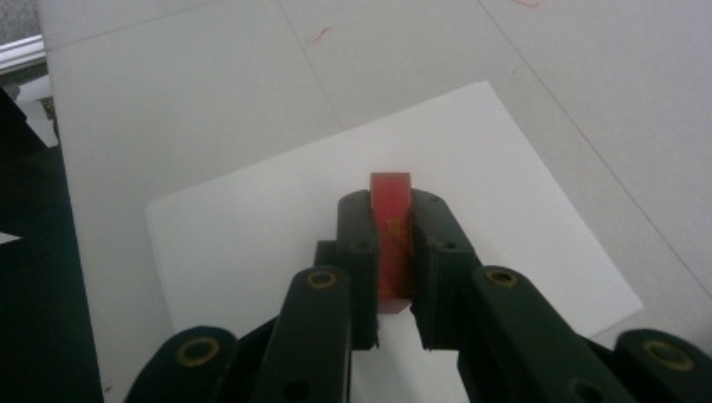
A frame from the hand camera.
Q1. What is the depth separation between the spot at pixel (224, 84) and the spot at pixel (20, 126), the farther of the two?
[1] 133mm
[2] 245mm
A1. 1

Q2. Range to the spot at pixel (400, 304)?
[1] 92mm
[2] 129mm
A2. 1

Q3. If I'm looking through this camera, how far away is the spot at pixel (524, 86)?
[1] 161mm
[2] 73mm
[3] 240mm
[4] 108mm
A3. 1

